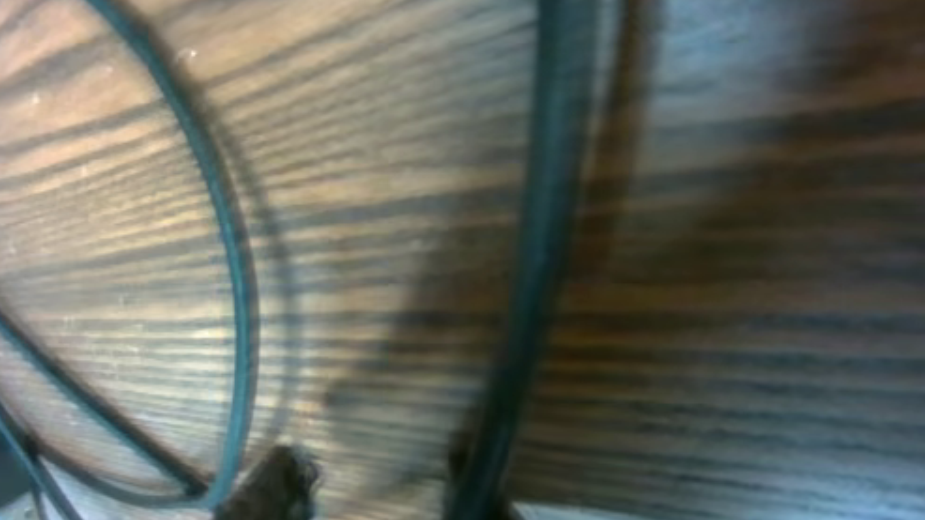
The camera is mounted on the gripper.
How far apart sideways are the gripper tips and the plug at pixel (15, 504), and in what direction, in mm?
left 131 mm
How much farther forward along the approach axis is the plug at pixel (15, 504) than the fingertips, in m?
0.087 m
